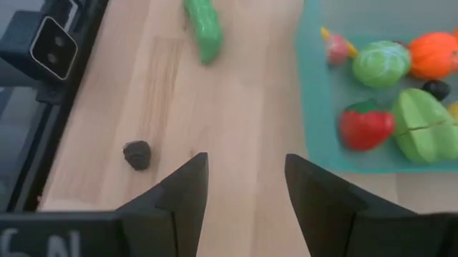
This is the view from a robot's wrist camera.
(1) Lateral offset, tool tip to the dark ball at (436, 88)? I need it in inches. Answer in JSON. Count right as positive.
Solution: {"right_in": 8.4}
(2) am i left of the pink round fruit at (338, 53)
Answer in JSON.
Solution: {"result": true}
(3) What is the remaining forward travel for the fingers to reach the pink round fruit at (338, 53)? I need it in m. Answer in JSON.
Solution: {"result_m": 0.163}
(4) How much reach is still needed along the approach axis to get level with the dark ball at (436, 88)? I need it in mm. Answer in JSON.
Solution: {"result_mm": 151}
